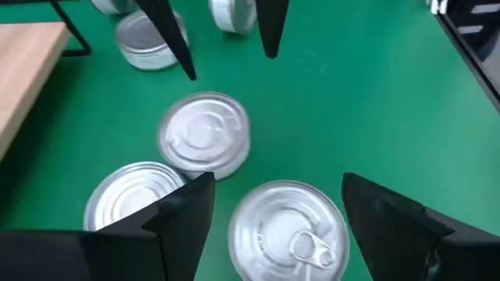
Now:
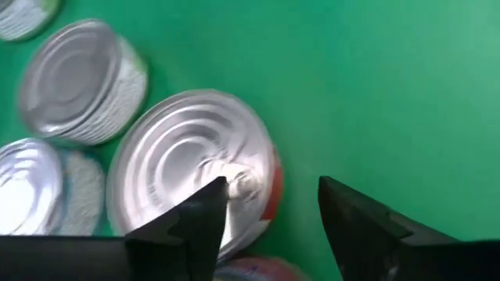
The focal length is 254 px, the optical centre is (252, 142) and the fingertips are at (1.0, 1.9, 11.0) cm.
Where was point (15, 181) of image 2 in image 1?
[142, 195]
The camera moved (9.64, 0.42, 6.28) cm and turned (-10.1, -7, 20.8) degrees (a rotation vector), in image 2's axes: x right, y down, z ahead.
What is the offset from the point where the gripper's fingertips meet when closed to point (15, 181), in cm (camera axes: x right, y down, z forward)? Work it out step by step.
Same point in image 1: (142, 195)
Lens distortion: small
Without the rotation = (142, 195) rotated by (10.1, 7, -20.8) degrees = (195, 177)
Shift in x = 195 − 15 = 180 px
Pixels from centre = 195 − 252 = -57 px
Depth = (focal length × move right − pixels from centre × move ahead) ÷ shift = (254 × 9.64 − (-57) × 6.28) ÷ 180 = (2448.56 − (-357.96)) ÷ 180 = 2806.52 ÷ 180 = 15.6 cm
Right of the camera ≈ -14.8 cm
Down from the camera ≈ 2.4 cm
Offset = (right, down, depth) − fingertips = (-14.8, 2.4, 15.6) − (1.0, 1.9, 11.0) = (-15.8, 0.5, 4.6) cm
Between the fingers? no
